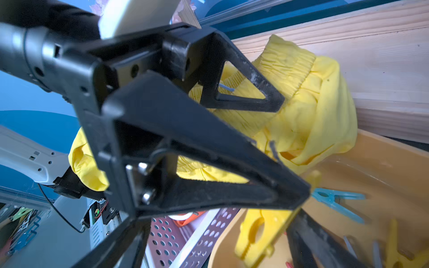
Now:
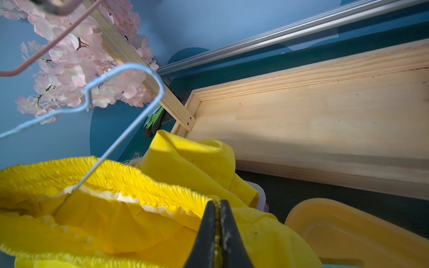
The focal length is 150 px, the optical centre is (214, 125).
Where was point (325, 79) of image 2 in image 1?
[386, 24]
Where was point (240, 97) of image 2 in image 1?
hidden
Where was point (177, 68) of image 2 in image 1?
[215, 19]
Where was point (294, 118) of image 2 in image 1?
hidden
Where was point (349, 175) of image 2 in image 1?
[384, 113]
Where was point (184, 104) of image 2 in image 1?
hidden
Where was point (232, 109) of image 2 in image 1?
hidden
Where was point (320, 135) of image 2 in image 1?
[361, 84]
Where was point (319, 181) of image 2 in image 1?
hidden
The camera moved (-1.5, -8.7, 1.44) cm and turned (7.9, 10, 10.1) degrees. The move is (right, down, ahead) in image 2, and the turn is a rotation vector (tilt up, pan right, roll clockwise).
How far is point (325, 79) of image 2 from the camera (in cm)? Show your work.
In image 1: (386, 24)
Lens distortion: small, but non-square pixels can throw off triangulation
Estimated depth ~ 34.6 cm
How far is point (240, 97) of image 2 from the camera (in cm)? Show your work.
In image 1: hidden, so can't triangulate
Estimated depth ~ 47.7 cm
